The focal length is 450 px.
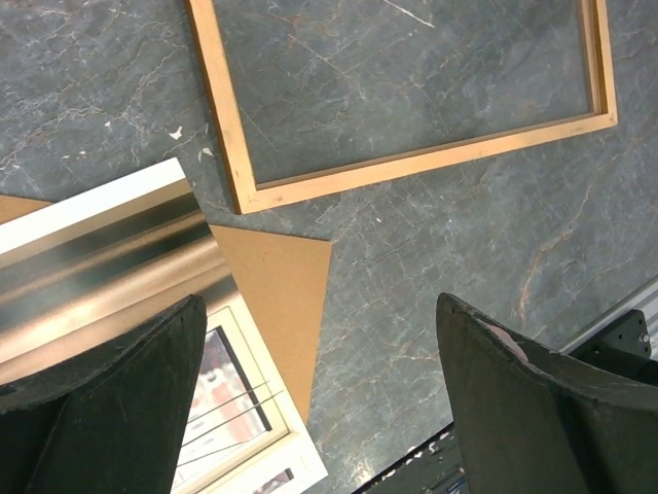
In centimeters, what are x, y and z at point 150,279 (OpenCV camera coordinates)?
(-13.1, 2.4, 32.4)

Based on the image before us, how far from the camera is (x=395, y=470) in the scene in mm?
429

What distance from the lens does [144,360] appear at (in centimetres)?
9.7

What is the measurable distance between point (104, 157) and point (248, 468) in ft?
0.877

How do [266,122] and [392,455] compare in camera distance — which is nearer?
[266,122]

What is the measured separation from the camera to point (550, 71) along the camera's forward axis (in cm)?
47.4

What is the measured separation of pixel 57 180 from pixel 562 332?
521mm

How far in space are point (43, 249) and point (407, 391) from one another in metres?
0.329

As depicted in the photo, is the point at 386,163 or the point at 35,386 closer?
the point at 35,386

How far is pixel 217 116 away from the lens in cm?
32.5

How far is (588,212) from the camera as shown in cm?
51.4

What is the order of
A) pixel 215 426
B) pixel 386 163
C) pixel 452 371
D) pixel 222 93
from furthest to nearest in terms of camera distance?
pixel 386 163
pixel 215 426
pixel 222 93
pixel 452 371

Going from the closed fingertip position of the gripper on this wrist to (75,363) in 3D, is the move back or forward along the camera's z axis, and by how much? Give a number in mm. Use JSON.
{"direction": "back", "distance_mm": 60}

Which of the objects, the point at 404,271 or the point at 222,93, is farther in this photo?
the point at 404,271

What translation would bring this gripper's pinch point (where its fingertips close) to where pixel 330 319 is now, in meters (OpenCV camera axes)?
(0.005, 0.044, 0.240)

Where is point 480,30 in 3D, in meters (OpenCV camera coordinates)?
(0.148, -0.211, 0.433)

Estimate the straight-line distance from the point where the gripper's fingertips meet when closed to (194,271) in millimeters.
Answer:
211

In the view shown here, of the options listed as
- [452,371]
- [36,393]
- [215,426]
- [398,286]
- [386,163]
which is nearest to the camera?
[36,393]

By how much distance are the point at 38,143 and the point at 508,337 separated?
316 mm

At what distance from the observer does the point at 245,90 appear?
1.133 feet

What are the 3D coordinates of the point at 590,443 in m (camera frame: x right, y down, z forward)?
(0.037, 0.028, 0.062)

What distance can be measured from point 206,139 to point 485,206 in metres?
0.280

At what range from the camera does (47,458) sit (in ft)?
0.208

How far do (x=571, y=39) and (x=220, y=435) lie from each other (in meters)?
0.531

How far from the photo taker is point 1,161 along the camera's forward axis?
0.286m

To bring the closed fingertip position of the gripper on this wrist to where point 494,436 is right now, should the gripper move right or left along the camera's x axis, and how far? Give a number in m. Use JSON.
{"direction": "right", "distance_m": 0.040}

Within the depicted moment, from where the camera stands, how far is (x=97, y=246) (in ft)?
1.012
